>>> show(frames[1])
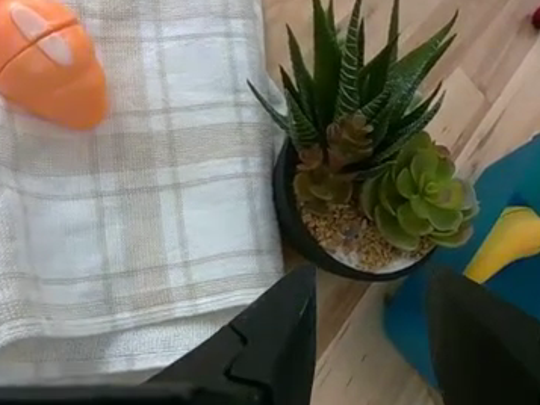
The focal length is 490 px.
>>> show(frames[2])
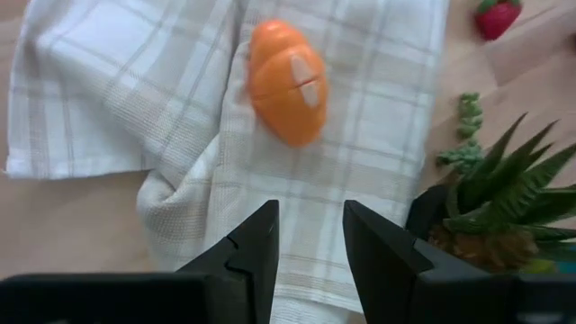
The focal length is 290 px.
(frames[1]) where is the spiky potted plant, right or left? right
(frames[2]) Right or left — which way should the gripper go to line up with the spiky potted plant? right
